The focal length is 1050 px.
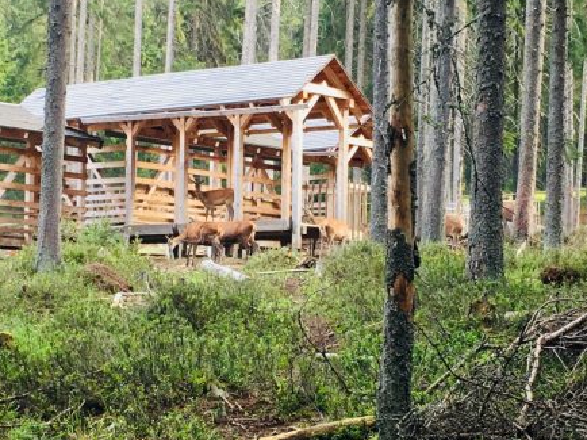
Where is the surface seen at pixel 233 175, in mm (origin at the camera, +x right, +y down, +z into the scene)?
(-1574, -1165, 27413)

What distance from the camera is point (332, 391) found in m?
9.29

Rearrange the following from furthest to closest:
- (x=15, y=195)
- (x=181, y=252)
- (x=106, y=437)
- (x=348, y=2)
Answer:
(x=348, y=2), (x=15, y=195), (x=181, y=252), (x=106, y=437)

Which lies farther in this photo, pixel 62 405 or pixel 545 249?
pixel 545 249

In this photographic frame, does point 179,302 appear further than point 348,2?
No

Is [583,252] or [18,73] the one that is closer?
[583,252]

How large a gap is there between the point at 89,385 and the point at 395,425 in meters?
3.75

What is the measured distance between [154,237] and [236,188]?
379cm

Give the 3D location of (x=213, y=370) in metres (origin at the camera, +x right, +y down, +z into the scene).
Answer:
(-0.77, 1.44, 9.99)

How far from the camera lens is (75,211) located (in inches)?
1141

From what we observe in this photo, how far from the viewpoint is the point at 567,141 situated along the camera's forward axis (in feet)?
79.5

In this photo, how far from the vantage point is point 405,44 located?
667 centimetres

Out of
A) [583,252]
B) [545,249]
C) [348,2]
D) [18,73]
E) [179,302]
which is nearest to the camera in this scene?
[179,302]

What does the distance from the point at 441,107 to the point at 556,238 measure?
12.3ft

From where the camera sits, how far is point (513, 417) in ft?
23.5

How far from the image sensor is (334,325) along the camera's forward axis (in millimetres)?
12535

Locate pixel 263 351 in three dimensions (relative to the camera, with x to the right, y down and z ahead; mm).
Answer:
(-310, 1338, 10632)

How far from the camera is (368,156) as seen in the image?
3413 cm

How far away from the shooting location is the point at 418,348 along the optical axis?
1010 cm

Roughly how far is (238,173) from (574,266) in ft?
42.4

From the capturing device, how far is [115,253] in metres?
20.5

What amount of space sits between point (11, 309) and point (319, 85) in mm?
14214

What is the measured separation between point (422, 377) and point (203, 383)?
2034 mm
